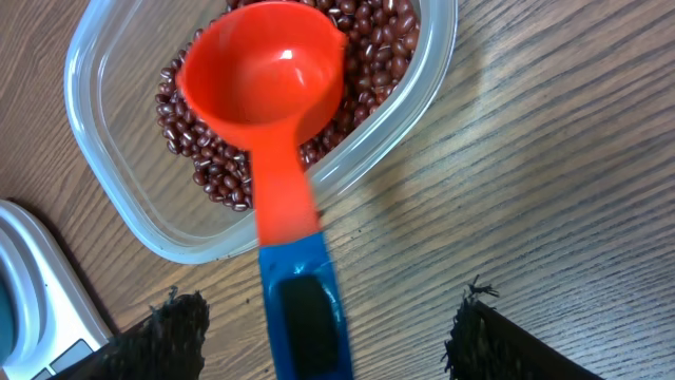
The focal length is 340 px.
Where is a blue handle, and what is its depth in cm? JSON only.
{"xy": [301, 295], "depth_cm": 10.8}
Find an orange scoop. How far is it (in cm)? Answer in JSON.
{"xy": [261, 73], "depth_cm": 15.6}
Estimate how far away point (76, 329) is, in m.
0.275
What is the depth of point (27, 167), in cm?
30.0
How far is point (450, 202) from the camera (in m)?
0.170
